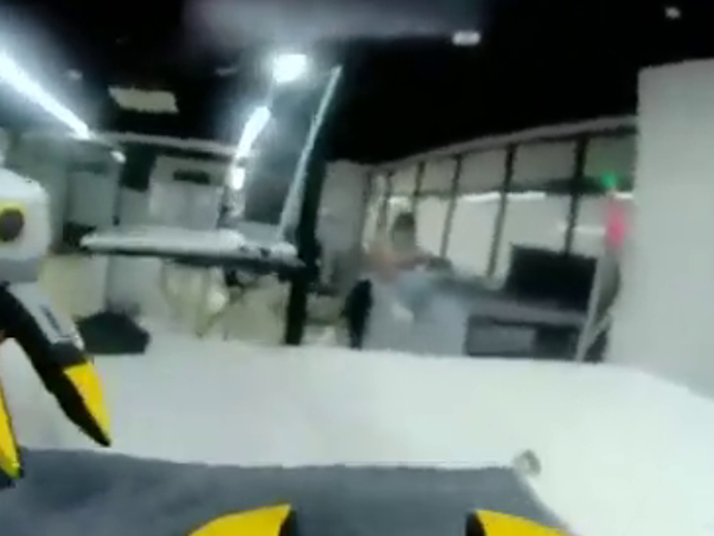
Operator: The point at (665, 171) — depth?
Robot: 2.092 meters
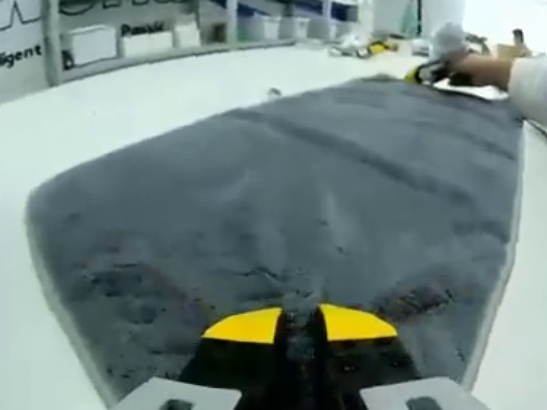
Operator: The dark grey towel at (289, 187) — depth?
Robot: 0.205 meters
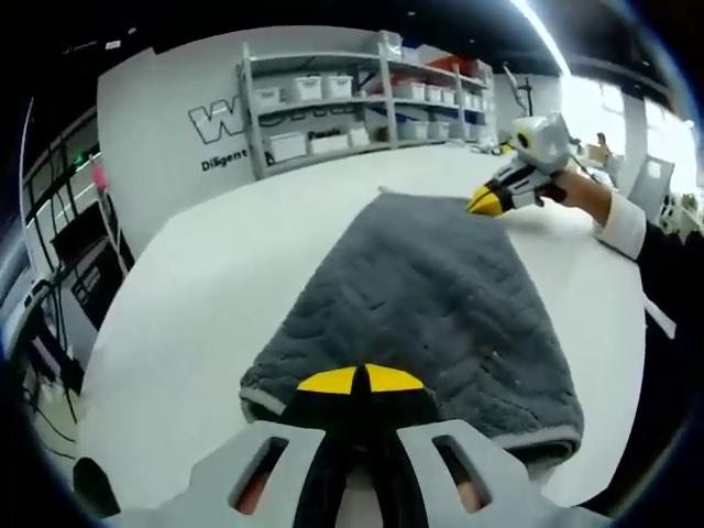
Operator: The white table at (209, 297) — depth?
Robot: 0.225 meters
